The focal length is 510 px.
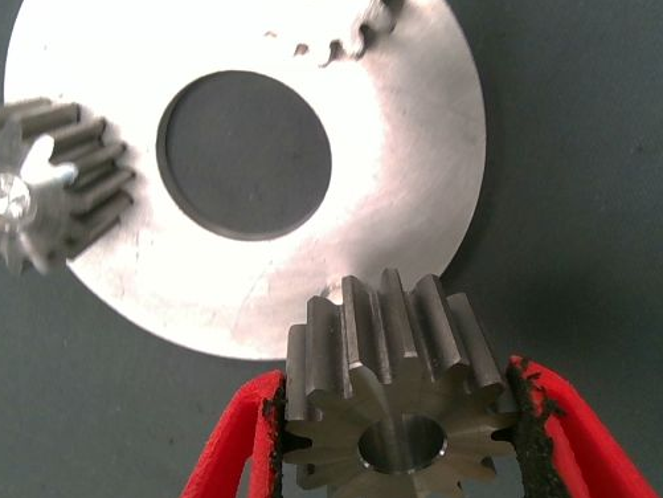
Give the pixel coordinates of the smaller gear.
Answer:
(392,425)

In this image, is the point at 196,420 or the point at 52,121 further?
the point at 196,420

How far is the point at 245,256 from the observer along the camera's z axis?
0.159 metres

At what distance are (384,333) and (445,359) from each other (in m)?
0.012

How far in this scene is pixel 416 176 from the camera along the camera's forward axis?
0.482 feet

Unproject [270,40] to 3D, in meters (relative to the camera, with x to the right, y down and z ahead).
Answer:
(-0.016, -0.055, 0.135)

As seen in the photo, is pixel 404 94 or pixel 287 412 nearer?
pixel 287 412

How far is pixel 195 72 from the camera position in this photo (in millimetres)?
138

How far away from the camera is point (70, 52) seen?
5.39 inches

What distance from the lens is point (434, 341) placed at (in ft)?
0.285

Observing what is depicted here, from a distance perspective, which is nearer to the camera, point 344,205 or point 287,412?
point 287,412

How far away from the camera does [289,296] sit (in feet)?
0.534

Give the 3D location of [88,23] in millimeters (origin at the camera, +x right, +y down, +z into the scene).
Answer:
(-64, -59, 134)

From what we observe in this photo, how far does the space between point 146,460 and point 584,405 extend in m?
0.177

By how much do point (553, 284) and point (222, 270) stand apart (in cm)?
10.7

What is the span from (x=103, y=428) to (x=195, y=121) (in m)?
0.125

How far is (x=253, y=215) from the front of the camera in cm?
15.9

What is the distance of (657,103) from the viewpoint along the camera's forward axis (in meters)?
0.142

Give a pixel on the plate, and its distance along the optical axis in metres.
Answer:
[433,133], 0.142 metres
